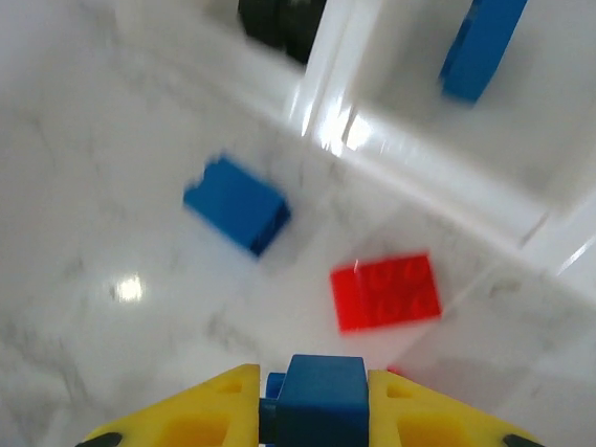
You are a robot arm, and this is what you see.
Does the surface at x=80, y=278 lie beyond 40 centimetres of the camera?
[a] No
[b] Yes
a
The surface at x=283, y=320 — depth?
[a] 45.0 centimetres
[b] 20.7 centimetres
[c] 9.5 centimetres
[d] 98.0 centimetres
b
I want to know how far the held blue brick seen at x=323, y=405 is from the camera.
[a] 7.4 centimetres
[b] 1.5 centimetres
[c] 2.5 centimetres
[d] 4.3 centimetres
a
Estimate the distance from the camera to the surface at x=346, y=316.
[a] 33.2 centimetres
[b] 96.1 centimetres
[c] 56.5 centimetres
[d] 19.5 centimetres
d
